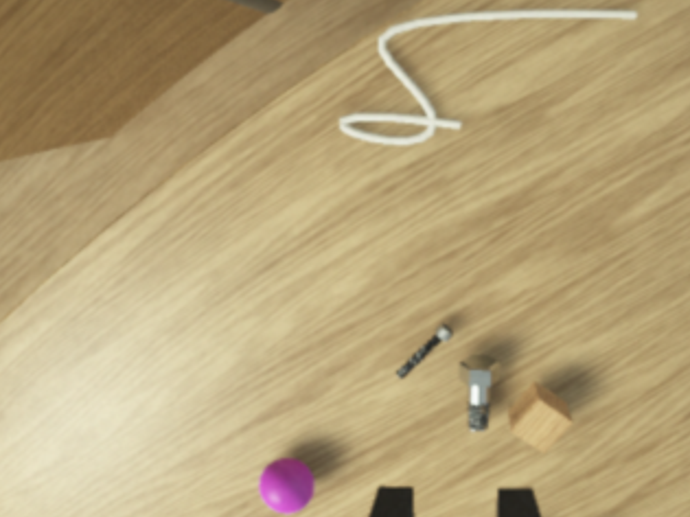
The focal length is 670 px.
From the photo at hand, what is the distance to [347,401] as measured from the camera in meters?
0.488

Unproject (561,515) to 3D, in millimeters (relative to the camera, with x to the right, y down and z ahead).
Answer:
(168, 206, 487)

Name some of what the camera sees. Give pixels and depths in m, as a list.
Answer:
- bolt (478, 391): 0.448 m
- ball (285, 485): 0.471 m
- cube (539, 417): 0.435 m

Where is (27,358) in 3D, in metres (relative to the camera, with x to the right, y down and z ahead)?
(-0.273, 0.080, 0.528)

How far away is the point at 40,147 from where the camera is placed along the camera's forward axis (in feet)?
3.563

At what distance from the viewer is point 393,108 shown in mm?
430

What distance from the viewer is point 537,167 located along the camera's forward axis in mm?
424

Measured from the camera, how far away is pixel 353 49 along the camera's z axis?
16.70 inches

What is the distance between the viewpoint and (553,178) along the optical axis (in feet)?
1.390

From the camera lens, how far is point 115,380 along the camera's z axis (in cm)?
51.7

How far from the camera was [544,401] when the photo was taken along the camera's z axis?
0.434 metres
